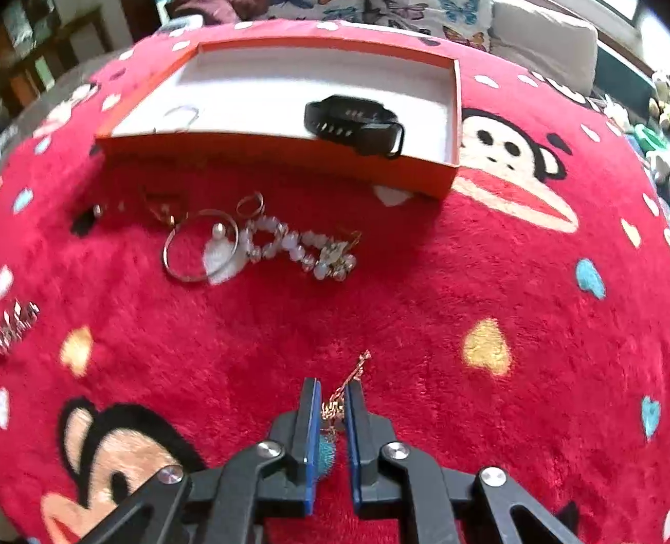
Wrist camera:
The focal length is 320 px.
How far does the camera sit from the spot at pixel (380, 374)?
0.139 m
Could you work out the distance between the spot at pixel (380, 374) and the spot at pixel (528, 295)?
0.100 m
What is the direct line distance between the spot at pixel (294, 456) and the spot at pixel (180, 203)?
0.178 m
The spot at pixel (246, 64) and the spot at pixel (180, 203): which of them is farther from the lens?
The spot at pixel (246, 64)
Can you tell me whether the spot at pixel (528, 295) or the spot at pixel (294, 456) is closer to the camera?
The spot at pixel (294, 456)
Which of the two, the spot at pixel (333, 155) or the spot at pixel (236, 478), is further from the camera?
The spot at pixel (333, 155)
